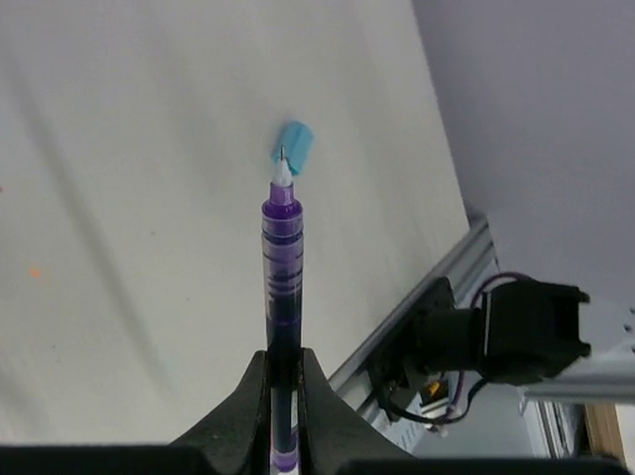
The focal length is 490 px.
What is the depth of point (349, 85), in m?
0.467
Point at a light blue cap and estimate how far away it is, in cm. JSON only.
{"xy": [296, 137], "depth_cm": 37.3}
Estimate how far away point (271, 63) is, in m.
0.381
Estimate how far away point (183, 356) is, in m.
0.293
